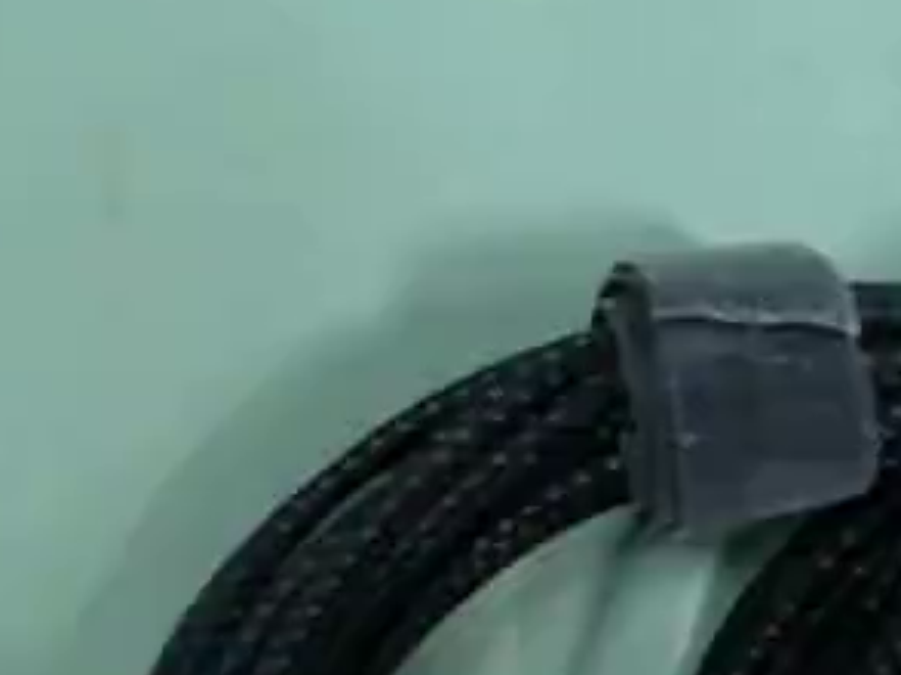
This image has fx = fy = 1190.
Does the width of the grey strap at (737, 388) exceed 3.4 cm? no
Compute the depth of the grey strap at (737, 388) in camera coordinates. roughly 12.2 cm
